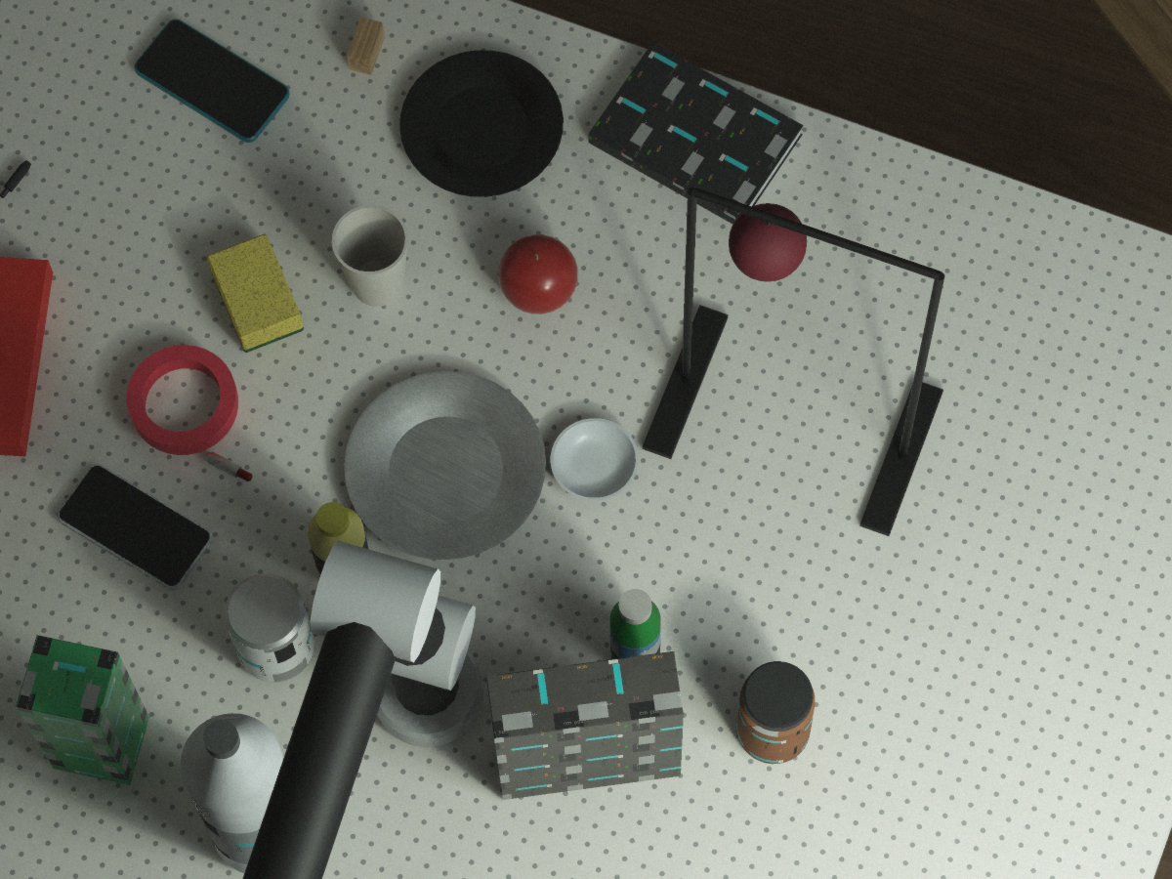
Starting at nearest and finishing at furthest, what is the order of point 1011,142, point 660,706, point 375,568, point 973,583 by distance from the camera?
1. point 375,568
2. point 660,706
3. point 973,583
4. point 1011,142

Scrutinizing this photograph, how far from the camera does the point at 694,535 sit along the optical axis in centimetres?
319.7

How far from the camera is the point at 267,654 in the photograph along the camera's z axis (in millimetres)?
3065

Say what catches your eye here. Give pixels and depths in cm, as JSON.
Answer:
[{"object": "phone", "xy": [135, 526], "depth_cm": 320.0}, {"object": "bowl", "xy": [594, 459], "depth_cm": 322.3}]

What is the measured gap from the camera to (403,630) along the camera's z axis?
2.670 metres

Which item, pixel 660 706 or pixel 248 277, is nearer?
pixel 660 706

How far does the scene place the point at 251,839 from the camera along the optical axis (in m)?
2.961

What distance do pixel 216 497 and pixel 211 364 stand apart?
13.2 cm

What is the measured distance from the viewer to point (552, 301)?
127.38 inches

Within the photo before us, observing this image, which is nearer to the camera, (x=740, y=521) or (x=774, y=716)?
(x=774, y=716)

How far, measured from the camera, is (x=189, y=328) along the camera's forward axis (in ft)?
10.772

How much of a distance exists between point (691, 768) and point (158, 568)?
0.546 m

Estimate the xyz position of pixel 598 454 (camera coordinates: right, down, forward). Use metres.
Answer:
(0.012, 0.015, 3.225)

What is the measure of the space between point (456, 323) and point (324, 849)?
77.1 centimetres

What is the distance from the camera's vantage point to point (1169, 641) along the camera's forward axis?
3152 mm

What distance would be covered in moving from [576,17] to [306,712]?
167.6 cm

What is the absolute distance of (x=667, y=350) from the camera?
10.721 feet

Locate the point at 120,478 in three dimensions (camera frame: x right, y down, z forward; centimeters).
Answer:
(-45.1, 3.7, 321.9)
